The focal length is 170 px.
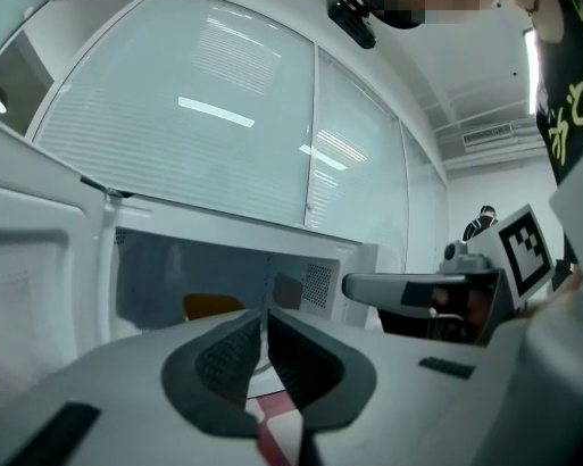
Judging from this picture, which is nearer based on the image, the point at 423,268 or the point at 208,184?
the point at 208,184

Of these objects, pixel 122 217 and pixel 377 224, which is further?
pixel 377 224

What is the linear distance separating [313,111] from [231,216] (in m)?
0.870

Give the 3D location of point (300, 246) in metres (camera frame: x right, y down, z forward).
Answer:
(0.012, 0.017, 0.218)

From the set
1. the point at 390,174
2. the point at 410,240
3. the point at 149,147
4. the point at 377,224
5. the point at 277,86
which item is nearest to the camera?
the point at 149,147

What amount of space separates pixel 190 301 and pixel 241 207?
1.179 feet

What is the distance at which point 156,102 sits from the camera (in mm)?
387

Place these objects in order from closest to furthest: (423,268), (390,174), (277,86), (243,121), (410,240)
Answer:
(243,121) < (277,86) < (390,174) < (410,240) < (423,268)

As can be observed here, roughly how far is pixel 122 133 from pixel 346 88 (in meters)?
1.326

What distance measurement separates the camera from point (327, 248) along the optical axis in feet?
0.805

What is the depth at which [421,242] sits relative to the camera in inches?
60.56

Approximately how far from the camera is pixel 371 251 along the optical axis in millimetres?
272

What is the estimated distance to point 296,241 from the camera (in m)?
0.215

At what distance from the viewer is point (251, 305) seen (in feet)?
1.527

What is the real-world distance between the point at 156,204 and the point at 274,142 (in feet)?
2.038

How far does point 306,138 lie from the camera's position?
2.420ft

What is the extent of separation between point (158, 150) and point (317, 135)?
27.45 inches

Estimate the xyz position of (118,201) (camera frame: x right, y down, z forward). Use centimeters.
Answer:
(-15.3, -2.7, 10.7)

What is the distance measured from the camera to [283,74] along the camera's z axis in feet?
2.236

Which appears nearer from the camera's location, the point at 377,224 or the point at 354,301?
the point at 354,301

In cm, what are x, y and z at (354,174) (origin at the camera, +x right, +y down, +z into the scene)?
(35.6, -32.5, 92.8)

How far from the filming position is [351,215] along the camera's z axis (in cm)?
90.0

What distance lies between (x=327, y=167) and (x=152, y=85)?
0.817 meters
